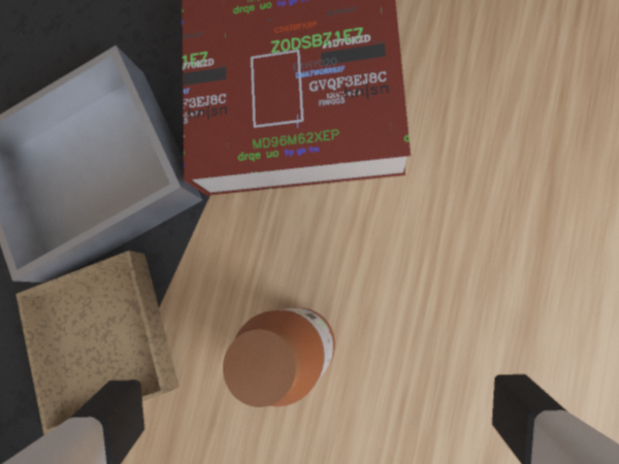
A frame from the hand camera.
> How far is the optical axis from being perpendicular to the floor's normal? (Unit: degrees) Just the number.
77
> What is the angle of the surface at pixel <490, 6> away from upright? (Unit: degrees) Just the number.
90
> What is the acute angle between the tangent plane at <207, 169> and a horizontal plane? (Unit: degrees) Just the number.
0
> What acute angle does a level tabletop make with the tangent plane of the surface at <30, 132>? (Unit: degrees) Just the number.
89
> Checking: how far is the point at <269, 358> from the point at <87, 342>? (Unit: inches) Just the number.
6.8
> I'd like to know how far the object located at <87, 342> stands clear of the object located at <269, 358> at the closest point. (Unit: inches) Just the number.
2.4
